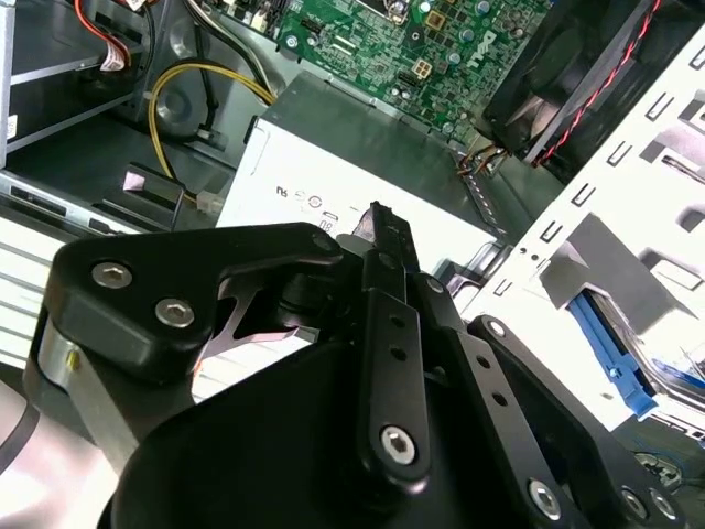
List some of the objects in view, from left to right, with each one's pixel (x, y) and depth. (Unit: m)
- yellow cable: [169, 74]; 0.285 m
- white plastic connector: [212, 204]; 0.291 m
- green circuit board: [441, 64]; 0.307 m
- black cooling fan: [587, 64]; 0.192 m
- blue drive bracket: [617, 364]; 0.315 m

